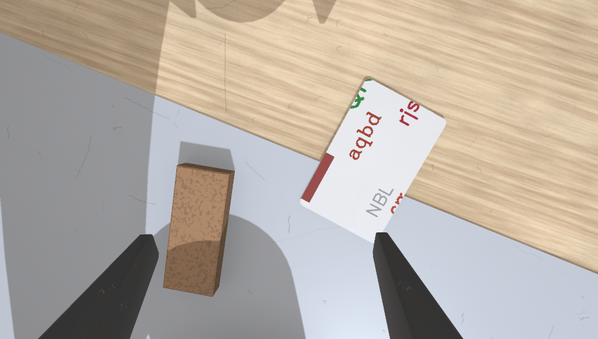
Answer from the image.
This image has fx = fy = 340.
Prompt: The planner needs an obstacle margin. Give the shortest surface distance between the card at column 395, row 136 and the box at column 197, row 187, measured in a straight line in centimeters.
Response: 4.3

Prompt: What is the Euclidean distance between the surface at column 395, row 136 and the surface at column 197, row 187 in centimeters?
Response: 12.1

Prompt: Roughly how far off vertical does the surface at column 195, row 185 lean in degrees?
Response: 90

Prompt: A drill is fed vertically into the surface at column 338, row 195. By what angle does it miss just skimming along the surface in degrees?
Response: 90

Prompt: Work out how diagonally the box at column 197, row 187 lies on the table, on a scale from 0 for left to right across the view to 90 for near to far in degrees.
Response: 81

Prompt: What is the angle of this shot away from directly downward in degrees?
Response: 8

